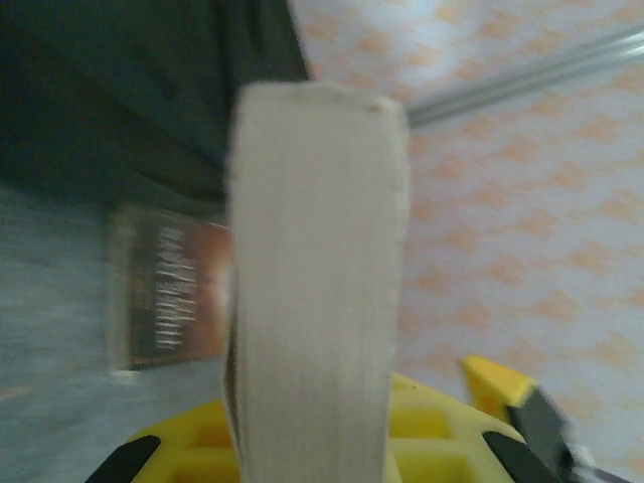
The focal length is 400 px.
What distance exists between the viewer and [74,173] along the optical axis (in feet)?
0.923

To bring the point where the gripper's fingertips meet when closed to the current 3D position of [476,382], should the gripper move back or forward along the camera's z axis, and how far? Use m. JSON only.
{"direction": "forward", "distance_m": 0.127}

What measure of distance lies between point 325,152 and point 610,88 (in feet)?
2.696

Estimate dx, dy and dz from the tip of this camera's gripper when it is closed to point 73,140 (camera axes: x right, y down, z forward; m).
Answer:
(-0.160, -0.101, 0.163)

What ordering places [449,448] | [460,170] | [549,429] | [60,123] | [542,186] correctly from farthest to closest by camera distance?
[460,170], [542,186], [60,123], [549,429], [449,448]

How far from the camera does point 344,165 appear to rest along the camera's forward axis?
4.4cm

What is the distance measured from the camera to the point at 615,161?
626 mm

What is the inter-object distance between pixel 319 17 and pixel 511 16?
0.298 m

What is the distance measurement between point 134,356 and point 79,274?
0.081m

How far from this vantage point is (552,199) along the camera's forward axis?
2.149ft

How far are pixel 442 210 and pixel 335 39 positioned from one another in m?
0.353

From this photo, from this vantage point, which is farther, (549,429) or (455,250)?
(455,250)

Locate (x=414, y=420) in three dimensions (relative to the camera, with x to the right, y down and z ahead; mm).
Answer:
(17, 31, 69)

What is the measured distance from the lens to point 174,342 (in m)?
0.367

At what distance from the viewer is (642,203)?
23.43 inches

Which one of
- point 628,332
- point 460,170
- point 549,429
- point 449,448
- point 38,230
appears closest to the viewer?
point 449,448

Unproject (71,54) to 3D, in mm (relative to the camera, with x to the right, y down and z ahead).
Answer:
(-154, -118, 246)

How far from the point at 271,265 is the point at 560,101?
2.672 ft

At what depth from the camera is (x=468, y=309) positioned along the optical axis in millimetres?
671

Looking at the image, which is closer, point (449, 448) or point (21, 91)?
point (449, 448)

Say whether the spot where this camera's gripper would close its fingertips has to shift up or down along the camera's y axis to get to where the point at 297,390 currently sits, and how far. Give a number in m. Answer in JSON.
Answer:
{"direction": "up", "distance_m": 0.017}

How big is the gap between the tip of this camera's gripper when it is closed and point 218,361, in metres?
0.359

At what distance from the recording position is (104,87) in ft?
0.879

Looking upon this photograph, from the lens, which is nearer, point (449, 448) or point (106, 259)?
point (449, 448)

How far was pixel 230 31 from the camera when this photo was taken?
13.84 inches

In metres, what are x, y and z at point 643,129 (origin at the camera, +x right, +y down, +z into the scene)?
(0.515, -0.179, 0.619)

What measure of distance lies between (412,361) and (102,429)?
517mm
